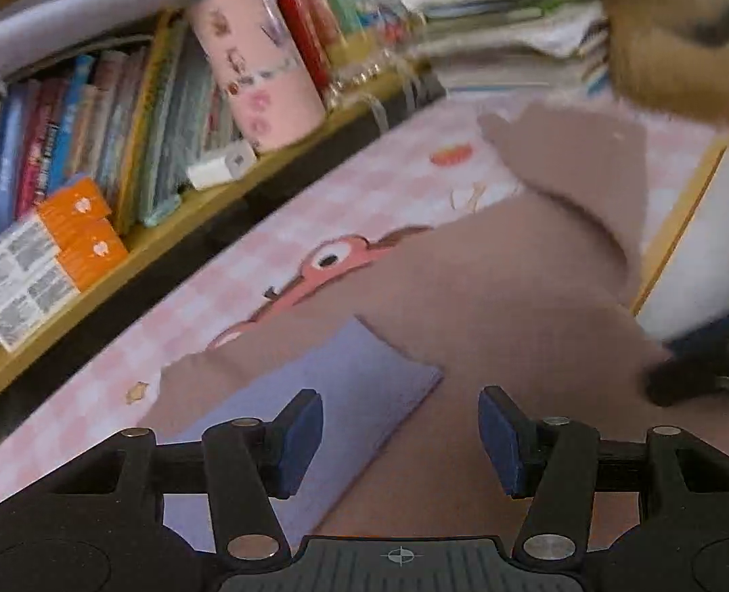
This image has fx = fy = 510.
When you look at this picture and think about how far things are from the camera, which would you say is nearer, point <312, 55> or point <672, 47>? Point <672, 47>.
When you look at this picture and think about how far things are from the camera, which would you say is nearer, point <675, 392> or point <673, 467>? Point <673, 467>.
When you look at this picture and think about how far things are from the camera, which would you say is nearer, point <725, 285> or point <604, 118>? Point <725, 285>.
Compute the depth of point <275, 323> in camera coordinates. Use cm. 29.9 cm.
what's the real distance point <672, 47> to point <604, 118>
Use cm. 9.6 cm.
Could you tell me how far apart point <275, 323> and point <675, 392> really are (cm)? 21.9 cm.
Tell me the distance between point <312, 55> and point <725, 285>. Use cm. 48.0 cm.
